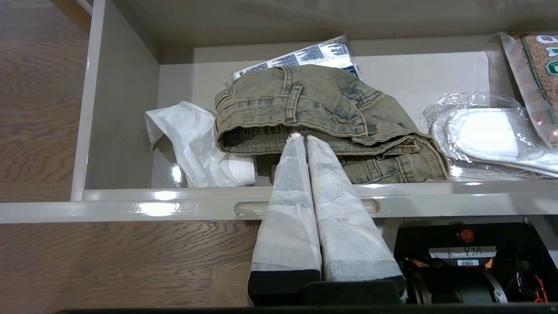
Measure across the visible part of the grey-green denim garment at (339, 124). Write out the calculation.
True size ≈ 27.8 cm
Edges: (217, 94), (438, 148)
Size in the image = sqrt((438 - 217)^2 + (148 - 94)^2) = 228 px
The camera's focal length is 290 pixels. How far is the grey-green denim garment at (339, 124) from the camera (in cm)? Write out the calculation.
Depth = focal length * true size / size in the image = 290 * 27.8 / 228 = 35.4 cm
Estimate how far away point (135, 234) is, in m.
0.85
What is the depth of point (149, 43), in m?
0.47
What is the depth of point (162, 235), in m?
0.85
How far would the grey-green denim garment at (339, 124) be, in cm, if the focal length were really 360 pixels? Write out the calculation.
Depth = focal length * true size / size in the image = 360 * 27.8 / 228 = 43.9 cm
